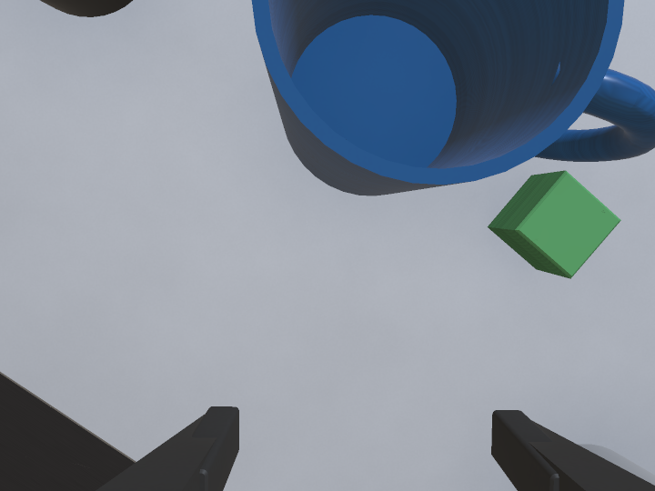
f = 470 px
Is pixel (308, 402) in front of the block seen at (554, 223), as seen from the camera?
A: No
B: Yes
A: No
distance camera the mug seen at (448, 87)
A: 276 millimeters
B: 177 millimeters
B: 177 millimeters
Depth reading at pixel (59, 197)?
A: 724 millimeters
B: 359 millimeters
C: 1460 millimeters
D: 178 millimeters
D: 178 millimeters
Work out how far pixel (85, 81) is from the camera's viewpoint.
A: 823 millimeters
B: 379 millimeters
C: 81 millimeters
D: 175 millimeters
D: 175 millimeters
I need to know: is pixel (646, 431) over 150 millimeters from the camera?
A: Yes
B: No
A: Yes
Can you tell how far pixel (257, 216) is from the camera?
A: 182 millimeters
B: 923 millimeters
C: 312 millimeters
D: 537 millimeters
A: 182 millimeters
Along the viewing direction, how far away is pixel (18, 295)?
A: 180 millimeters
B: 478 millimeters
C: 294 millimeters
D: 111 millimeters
A: 180 millimeters
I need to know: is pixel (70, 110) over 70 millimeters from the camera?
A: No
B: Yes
B: Yes
